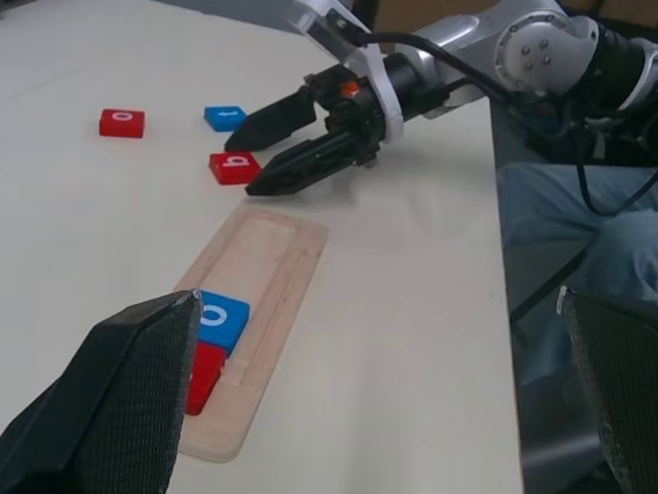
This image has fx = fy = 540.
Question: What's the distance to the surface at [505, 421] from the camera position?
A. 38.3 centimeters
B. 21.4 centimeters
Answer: B.

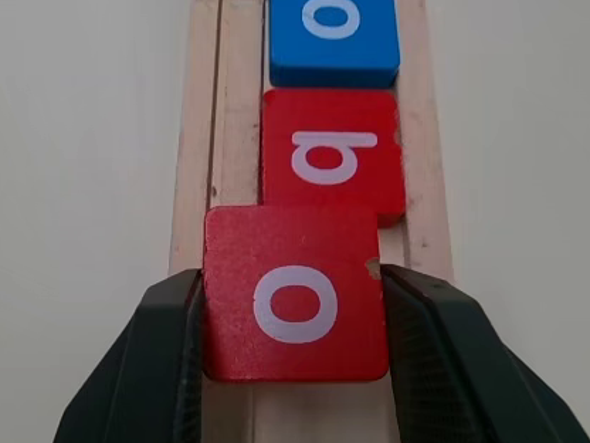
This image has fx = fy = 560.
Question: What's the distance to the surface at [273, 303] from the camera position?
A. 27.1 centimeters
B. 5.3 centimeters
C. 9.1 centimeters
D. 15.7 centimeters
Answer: C.

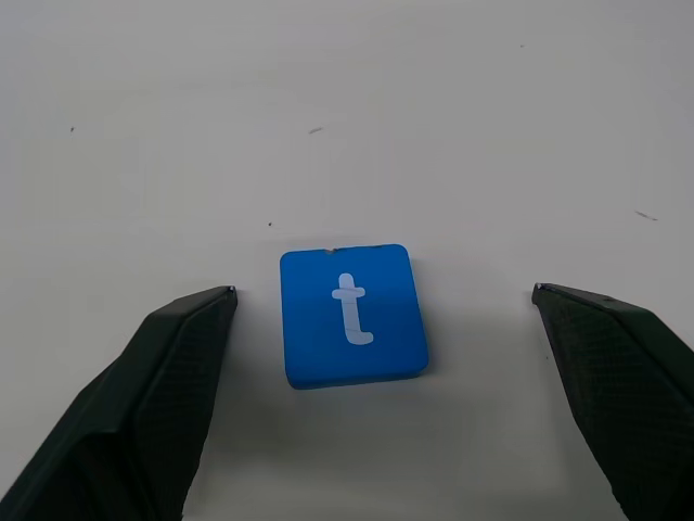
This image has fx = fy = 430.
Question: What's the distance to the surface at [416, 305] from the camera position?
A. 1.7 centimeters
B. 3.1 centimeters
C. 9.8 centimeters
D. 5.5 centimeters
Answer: C.

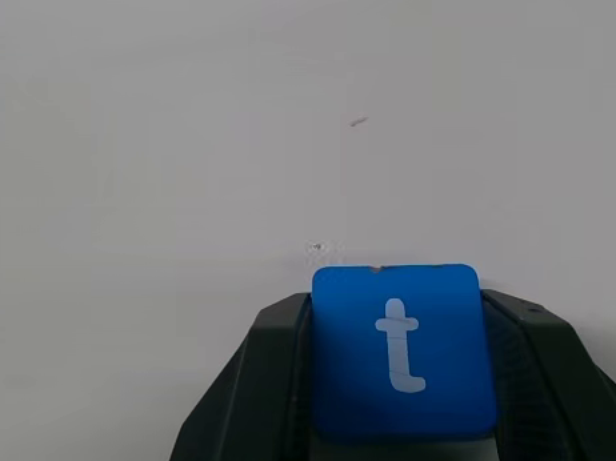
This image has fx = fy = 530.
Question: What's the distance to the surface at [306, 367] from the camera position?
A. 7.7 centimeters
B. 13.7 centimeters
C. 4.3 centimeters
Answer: A.

